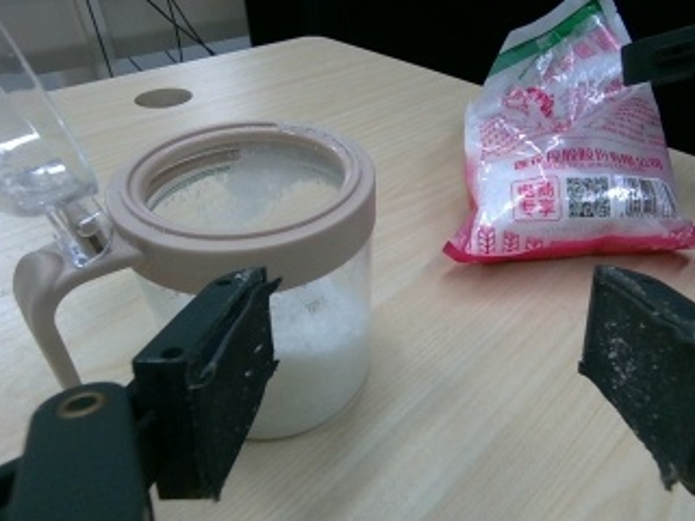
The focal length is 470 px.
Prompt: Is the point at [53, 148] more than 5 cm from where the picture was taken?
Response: yes

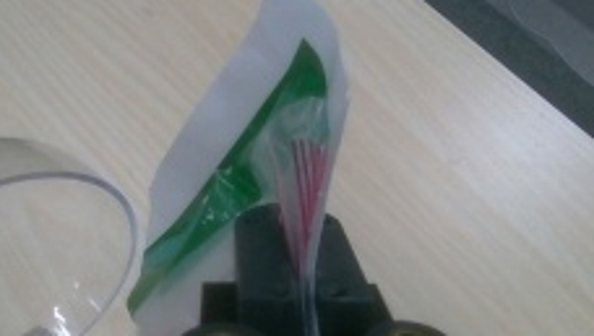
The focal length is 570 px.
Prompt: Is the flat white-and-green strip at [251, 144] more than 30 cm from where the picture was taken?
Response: no

